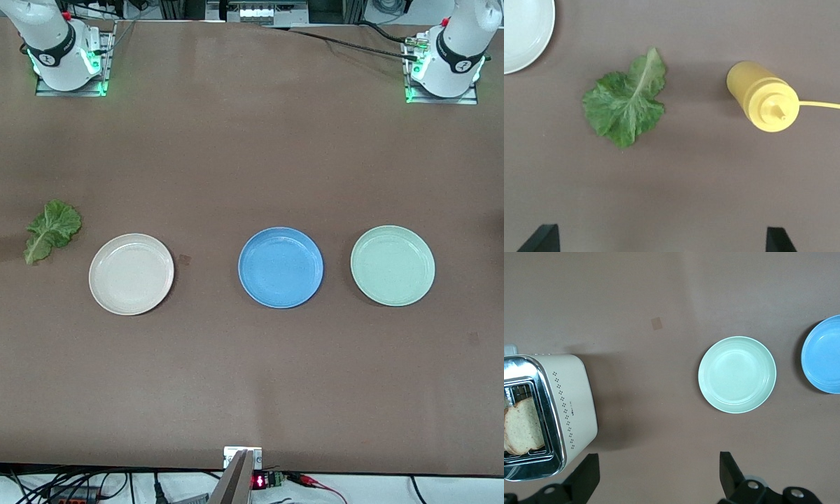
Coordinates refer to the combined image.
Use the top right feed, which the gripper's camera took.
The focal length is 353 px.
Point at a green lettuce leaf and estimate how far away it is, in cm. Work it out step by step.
Location: (626, 100)
Opposite edges: (590, 126), (665, 83)
Size in the image = √((665 − 590)² + (126 − 83)²) = 86 px
Real size ≈ 14.1 cm
Distance = focal length × real size ÷ size in the image = 353 × 14.1 ÷ 86 = 57.9 cm
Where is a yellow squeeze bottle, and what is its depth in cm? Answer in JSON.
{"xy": [760, 96], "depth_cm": 40.9}
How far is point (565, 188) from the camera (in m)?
0.612
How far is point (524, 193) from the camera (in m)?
0.611
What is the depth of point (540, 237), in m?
0.137
